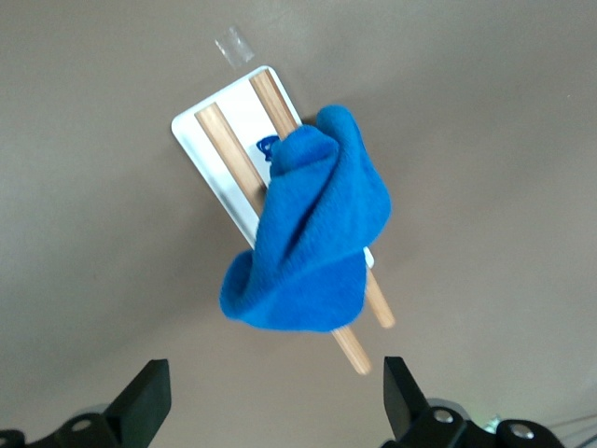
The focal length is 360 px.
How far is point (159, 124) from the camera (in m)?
0.318
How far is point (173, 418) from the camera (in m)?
0.419
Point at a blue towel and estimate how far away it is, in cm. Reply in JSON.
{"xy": [281, 280], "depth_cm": 17.4}
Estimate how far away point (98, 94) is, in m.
0.299
